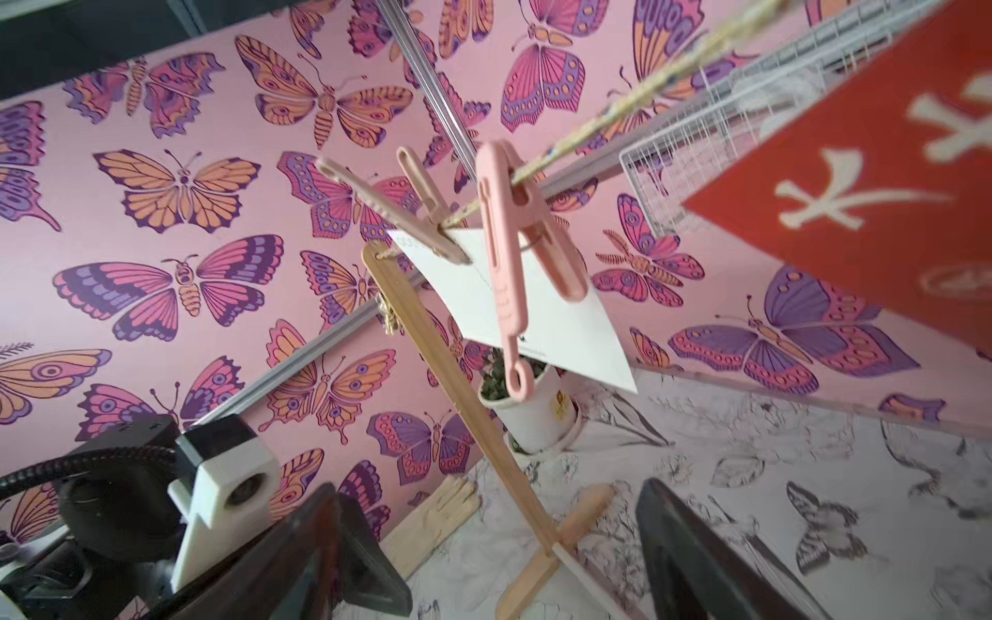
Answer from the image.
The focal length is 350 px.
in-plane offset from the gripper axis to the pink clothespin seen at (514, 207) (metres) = 0.008 to the right, then 0.064 up
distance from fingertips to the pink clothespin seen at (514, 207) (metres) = 0.080
